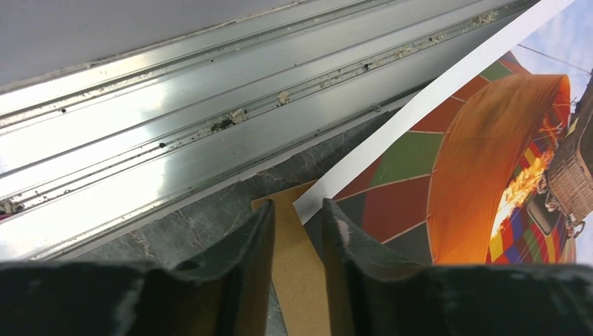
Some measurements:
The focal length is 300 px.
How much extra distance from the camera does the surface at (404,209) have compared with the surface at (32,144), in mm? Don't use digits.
Forty millimetres.
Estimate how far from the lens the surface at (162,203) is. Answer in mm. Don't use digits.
One hundred fifty-one millimetres.
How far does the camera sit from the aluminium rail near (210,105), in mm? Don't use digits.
One hundred sixty-four millimetres.
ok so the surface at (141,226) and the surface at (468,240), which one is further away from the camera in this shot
The surface at (468,240).
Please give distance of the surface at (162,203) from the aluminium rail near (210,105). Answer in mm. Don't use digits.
Fifty-seven millimetres.
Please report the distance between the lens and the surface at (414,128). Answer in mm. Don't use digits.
One hundred seventy-eight millimetres.
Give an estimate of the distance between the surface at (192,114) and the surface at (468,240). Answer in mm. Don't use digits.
One hundred eighty-five millimetres.
